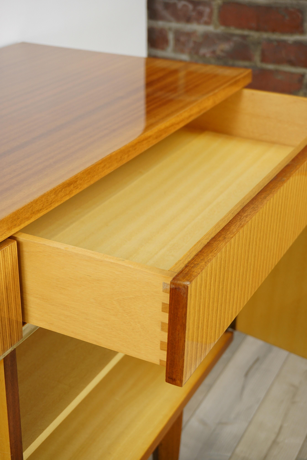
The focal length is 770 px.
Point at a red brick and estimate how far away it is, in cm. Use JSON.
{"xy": [262, 18], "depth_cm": 186.1}
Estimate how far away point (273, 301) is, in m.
1.795
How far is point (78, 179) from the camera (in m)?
1.037
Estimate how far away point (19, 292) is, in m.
1.015
